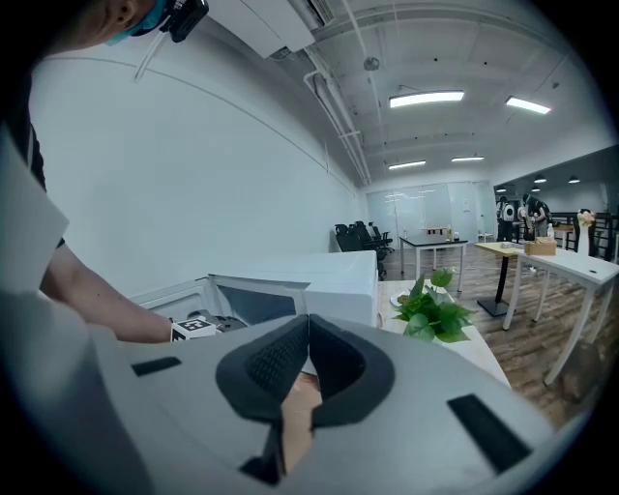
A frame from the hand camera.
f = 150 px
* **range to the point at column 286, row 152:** 1.39 metres.
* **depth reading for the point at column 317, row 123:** 2.26 metres.
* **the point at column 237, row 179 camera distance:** 0.88 metres.
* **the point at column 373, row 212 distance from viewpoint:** 5.36 metres.
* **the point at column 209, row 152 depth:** 0.68 metres.
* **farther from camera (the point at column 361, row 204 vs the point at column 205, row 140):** The point at column 361, row 204.
